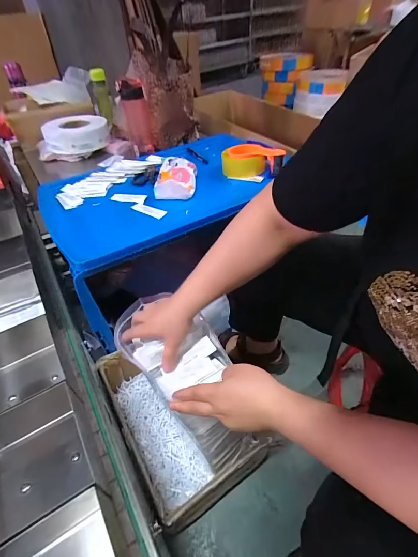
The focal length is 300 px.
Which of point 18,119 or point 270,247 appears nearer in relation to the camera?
point 270,247

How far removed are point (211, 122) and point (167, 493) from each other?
1.25m

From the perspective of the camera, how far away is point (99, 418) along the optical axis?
491 mm

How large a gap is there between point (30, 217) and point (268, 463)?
994 millimetres

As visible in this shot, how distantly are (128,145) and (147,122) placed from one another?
0.14 m

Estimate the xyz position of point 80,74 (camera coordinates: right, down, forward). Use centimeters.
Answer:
(-51.5, -82.1, 119.4)

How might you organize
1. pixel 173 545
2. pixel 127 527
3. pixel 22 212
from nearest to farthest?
pixel 127 527, pixel 173 545, pixel 22 212

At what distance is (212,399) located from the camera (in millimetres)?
352

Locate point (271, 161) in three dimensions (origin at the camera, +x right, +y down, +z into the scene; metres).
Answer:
(0.160, -0.296, 0.754)

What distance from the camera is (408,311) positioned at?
26.8 centimetres

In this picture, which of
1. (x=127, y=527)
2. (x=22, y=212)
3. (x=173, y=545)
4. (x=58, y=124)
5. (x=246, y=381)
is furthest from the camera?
(x=58, y=124)

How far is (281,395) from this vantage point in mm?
322

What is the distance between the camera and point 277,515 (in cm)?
61.2

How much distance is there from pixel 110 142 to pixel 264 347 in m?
0.87

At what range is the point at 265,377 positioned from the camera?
13.56 inches

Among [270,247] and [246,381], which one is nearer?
[246,381]

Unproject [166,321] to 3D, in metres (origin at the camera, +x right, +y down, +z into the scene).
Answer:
(-0.064, 0.065, 0.450)

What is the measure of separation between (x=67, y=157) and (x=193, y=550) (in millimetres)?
1149

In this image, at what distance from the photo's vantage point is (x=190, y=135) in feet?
3.31

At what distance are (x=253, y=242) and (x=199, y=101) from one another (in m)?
1.25

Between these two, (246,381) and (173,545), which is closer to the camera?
(246,381)

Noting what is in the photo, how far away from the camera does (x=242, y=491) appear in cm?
63.4

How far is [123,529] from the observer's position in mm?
379
